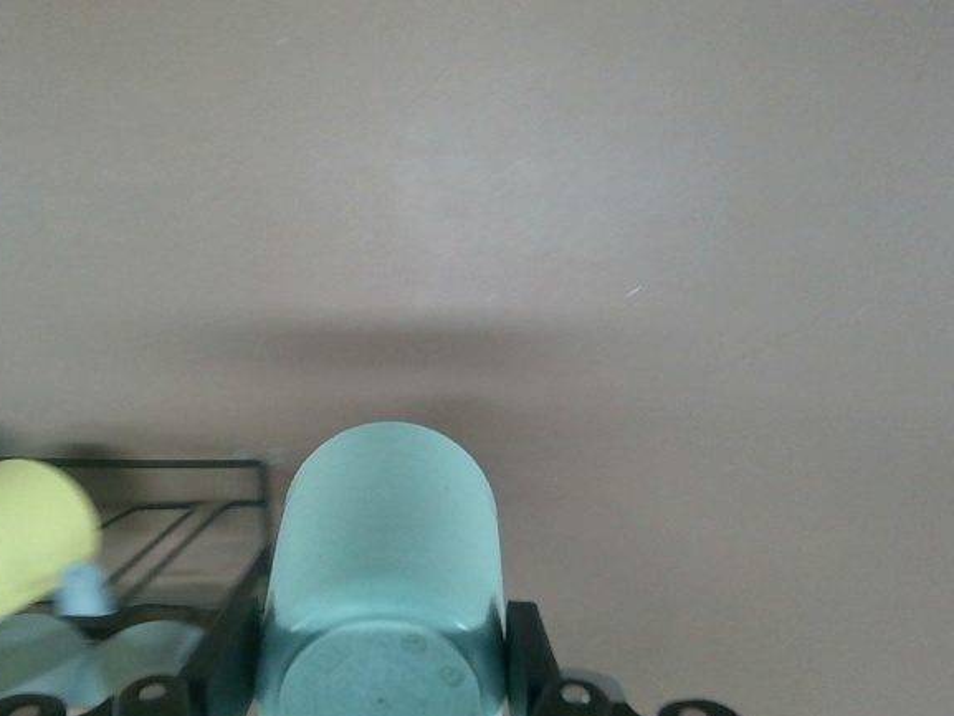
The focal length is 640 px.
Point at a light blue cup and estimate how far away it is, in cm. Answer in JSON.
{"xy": [379, 682], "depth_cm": 13.6}
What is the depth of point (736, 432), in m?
0.41
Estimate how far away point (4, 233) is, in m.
0.40
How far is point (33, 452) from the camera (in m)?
0.43
